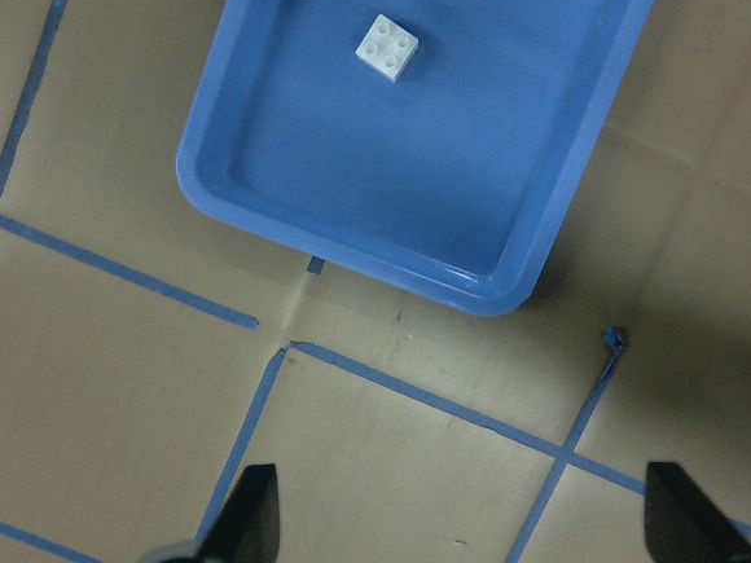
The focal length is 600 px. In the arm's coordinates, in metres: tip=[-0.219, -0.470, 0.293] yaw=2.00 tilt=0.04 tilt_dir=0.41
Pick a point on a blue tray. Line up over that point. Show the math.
Blue tray: at (430, 181)
Going straight down, the gripper lands at: (435, 282)
Offset right in the image ≈ -0.002 m
Offset up in the image ≈ 0.069 m
Image right, in the arm's axes = (cos(yaw), sin(yaw)) = (cos(2.00), sin(2.00)) = (-0.416, 0.909)
Image up, in the arm's axes = (-sin(yaw), cos(yaw)) = (-0.909, -0.416)
Move = offset right × image right + offset up × image up = -0.002 × (-0.416, 0.909) + 0.069 × (-0.909, -0.416) = (-0.062, -0.031) m
Goal = tip + move = (-0.219, -0.470) + (-0.062, -0.031) = (-0.281, -0.501) m
Distance to move = √((-0.062)² + (-0.031)²) = 0.069 m
Lined up before moving (within 0.02 m)? 0.069 ≥ 0.02, so no
